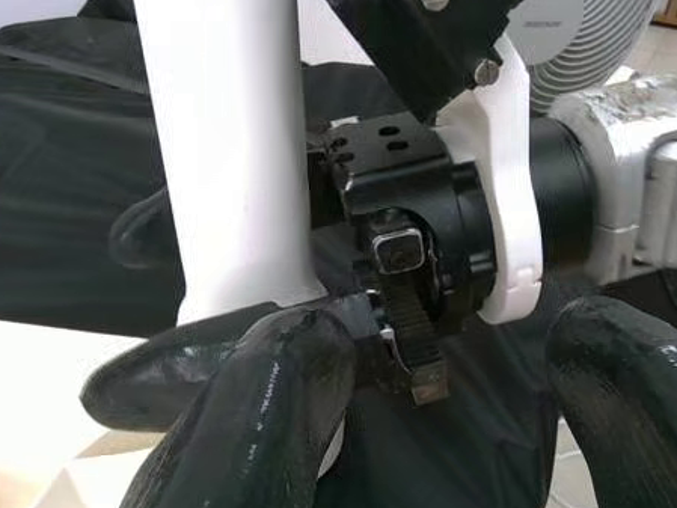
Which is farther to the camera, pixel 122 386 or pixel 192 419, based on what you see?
pixel 122 386

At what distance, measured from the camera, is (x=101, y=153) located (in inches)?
18.32

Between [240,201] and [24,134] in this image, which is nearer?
[240,201]

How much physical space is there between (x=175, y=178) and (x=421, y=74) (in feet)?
0.24

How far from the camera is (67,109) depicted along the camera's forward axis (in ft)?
1.75

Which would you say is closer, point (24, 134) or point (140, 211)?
point (140, 211)

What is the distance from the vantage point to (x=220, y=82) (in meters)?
0.15

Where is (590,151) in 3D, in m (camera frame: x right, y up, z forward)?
(0.070, 0.029, 0.165)

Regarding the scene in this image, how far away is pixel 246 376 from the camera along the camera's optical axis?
7.1 centimetres

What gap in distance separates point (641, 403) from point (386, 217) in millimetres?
93

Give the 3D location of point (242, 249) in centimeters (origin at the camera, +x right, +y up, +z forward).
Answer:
(-2.5, 0.1, 16.8)

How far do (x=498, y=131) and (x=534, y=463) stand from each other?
163mm

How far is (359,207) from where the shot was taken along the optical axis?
0.507 ft

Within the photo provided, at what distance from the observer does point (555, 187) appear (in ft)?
0.54

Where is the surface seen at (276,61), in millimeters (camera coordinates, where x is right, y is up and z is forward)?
(-14, 46, 150)

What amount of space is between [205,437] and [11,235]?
0.35 meters

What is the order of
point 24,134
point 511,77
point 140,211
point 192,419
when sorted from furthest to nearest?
point 24,134
point 140,211
point 511,77
point 192,419

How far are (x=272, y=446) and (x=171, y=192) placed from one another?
0.12m

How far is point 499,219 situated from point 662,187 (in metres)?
0.05

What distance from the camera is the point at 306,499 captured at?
0.08 meters

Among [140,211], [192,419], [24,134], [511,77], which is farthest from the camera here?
[24,134]

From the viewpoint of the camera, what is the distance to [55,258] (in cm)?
35.0

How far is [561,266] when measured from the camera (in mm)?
176
